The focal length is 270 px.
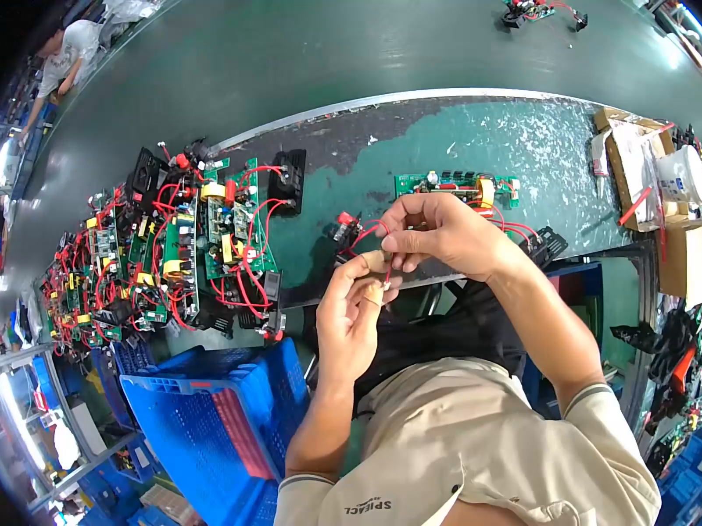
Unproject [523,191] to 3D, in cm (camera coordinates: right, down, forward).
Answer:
(24.5, -10.8, 32.1)

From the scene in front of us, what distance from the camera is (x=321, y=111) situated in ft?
1.20

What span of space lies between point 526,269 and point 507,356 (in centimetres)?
30.4

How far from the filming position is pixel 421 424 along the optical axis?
0.30m

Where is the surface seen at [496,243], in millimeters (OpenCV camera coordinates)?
(125, -18, 209)

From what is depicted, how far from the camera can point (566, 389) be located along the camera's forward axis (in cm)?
23.2

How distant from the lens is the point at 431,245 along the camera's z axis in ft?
0.74

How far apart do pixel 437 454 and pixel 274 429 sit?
1.066 ft

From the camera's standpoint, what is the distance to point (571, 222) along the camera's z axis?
312 mm

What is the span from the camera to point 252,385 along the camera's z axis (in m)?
0.40

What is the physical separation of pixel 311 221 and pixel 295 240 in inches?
1.34

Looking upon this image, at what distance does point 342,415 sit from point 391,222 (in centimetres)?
22.1

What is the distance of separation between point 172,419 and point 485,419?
29.59 inches

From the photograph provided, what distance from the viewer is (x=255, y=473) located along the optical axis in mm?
714

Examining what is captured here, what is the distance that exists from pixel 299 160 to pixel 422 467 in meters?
0.41

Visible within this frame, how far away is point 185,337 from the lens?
4.125 feet

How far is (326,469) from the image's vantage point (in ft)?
1.00

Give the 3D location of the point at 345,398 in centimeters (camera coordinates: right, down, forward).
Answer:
(-0.8, 14.5, 26.5)
